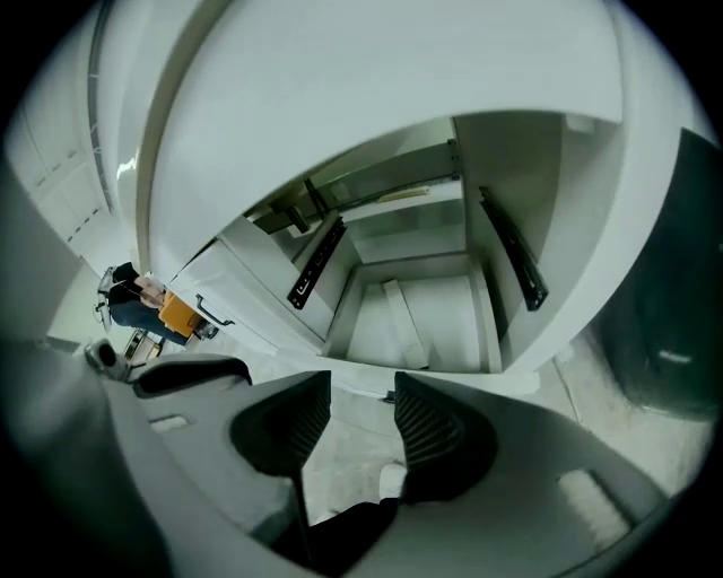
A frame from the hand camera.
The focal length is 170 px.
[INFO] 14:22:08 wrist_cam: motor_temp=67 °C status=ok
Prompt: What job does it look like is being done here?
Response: Possibly fitting or removing a cabinet drawer

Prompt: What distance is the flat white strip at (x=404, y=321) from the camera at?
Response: roughly 30.7 cm

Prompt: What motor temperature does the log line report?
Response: 67 °C

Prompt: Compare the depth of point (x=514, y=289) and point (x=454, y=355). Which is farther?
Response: point (x=454, y=355)

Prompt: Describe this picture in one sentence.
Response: A wide-angle view past a gripper's two black ridged fingers shows an open white cabinet with dark metal rails on its inner sides, with a person and some orange items in the background at the left.

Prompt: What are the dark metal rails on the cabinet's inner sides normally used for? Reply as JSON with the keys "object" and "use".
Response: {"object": "metal rails", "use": "letting a drawer slide in and out"}

